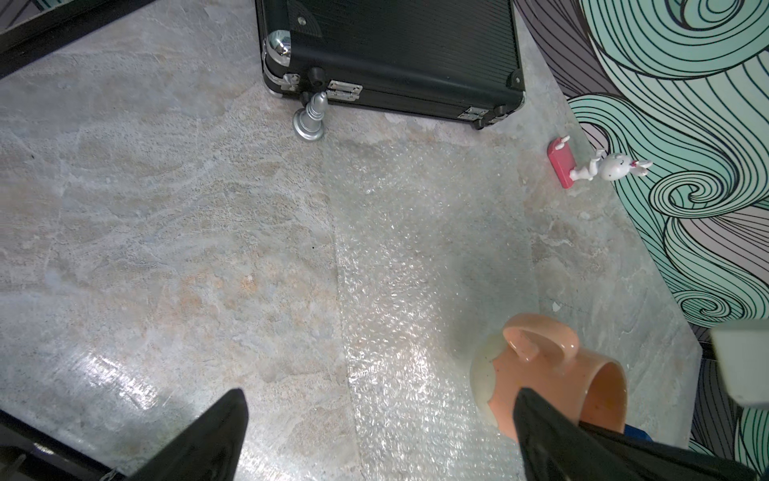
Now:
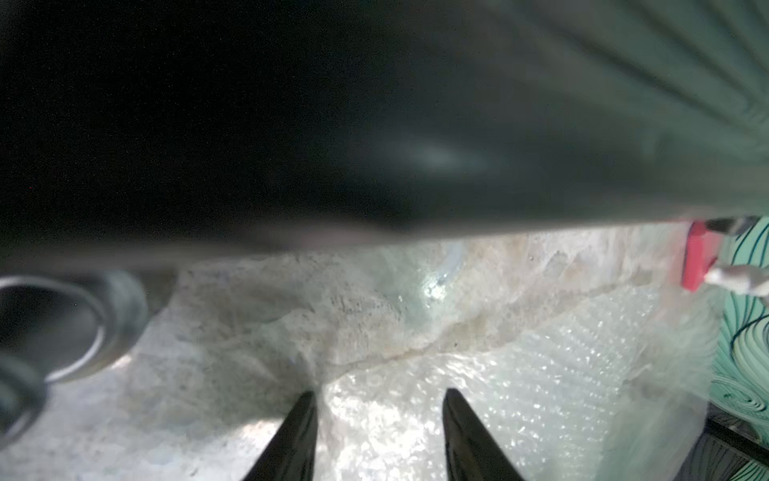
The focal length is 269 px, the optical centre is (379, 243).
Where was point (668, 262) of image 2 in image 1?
[540, 168]
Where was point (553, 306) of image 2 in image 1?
[464, 174]
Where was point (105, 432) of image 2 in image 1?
[310, 172]
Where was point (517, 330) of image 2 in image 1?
[447, 180]
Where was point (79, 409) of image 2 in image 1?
[305, 162]
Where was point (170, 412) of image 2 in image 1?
[324, 171]
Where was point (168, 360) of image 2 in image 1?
[324, 154]
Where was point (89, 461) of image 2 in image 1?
[306, 180]
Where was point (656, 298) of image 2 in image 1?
[543, 190]
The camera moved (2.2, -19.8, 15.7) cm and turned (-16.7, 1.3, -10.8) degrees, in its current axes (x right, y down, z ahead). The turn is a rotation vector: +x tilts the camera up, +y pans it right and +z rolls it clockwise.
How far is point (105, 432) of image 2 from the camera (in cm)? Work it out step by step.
Same point in image 1: (310, 172)
Lens distortion: small, but non-square pixels can throw off triangulation
Depth by eye ≈ 7.3 cm
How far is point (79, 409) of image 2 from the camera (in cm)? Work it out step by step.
Same point in image 1: (305, 162)
Lens distortion: small, but non-square pixels can throw off triangulation
Depth by eye ≈ 7.0 cm
